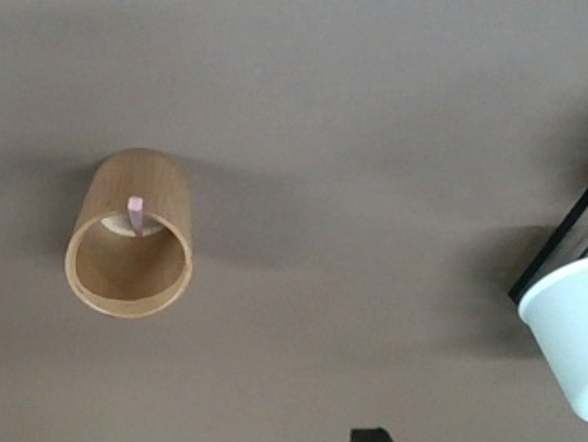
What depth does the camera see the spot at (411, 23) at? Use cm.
about 53.9 centimetres
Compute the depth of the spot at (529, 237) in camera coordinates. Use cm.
about 62.5 centimetres
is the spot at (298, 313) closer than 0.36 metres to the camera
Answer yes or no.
no
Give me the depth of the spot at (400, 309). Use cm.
about 64.1 centimetres
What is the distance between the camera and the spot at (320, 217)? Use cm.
about 59.7 centimetres
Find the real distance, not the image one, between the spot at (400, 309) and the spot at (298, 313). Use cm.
about 8.8 centimetres
